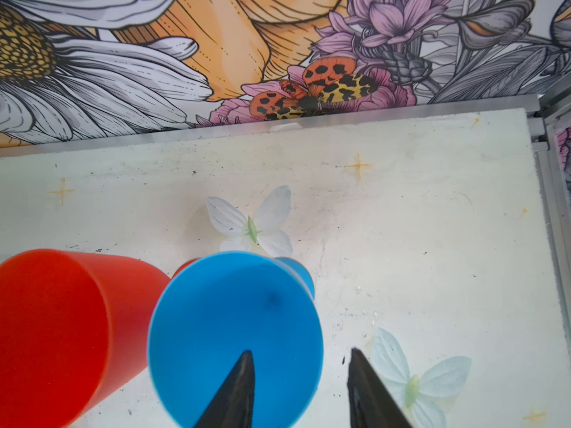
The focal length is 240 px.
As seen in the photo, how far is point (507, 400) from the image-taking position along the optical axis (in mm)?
226

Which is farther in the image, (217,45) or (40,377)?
(217,45)

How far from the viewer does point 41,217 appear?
32.5 centimetres

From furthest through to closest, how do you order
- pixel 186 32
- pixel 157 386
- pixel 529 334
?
1. pixel 529 334
2. pixel 186 32
3. pixel 157 386

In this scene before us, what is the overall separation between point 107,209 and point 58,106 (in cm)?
11.3

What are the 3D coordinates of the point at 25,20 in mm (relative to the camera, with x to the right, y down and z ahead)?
(-189, -132, 196)

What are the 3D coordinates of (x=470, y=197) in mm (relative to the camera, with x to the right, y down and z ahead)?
(211, -17, 260)

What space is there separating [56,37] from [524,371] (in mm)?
516

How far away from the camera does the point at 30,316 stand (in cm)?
15.1

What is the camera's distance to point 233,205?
294 mm

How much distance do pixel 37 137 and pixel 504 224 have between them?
58.7 cm

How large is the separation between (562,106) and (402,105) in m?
0.182

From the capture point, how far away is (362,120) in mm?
301

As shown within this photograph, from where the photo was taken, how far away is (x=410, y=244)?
261 millimetres

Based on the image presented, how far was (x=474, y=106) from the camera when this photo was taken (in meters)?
0.286

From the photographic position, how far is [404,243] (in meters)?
0.262

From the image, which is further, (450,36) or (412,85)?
(412,85)
